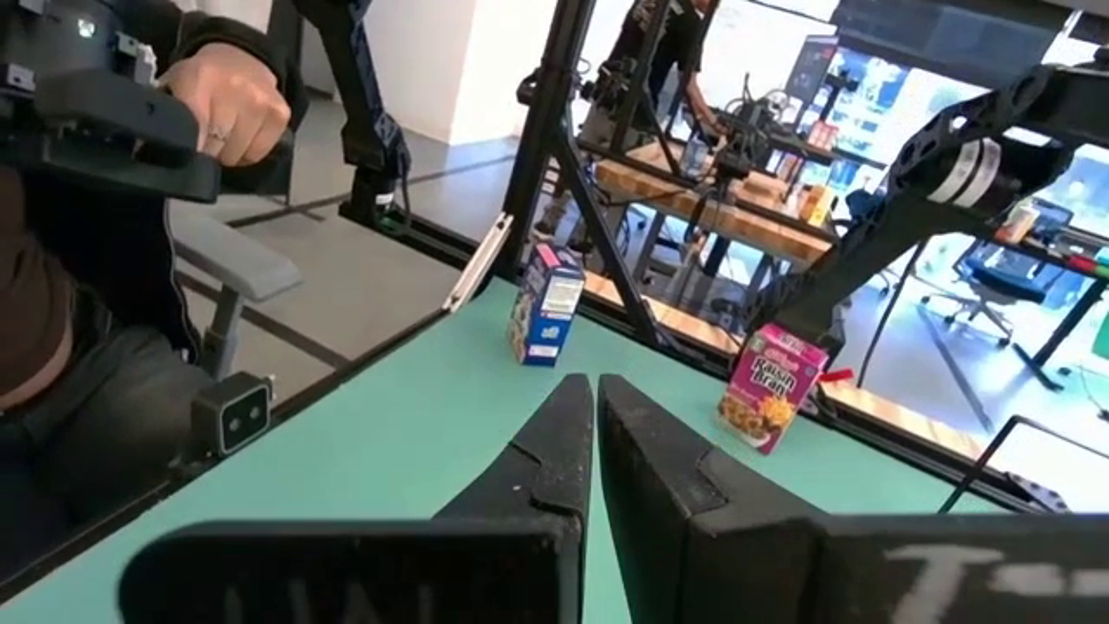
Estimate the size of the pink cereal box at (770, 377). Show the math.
Real span ≈ 12.3 cm
Edges: (736, 433), (795, 338)
Span in the image = √((795 - 736)² + (433 - 338)²) = 112 px
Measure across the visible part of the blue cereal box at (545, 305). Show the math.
Real span ≈ 12.9 cm
Edges: (526, 362), (563, 252)
Span in the image = √((563 - 526)² + (362 - 252)²) = 116 px
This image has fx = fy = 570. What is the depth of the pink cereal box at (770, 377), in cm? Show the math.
Distance from the camera = focal length × real span / span in the image = 570 × 12.3 / 112 = 62.6 cm
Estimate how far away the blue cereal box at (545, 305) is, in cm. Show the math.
Distance from the camera = focal length × real span / span in the image = 570 × 12.9 / 116 = 63.4 cm
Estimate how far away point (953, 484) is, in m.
0.661
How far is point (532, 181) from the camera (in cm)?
73.7
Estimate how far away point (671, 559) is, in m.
0.063
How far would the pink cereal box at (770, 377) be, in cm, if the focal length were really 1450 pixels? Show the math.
Distance from the camera = focal length × real span / span in the image = 1450 × 12.3 / 112 = 159.2 cm
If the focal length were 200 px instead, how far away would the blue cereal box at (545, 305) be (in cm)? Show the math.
Distance from the camera = focal length × real span / span in the image = 200 × 12.9 / 116 = 22.2 cm
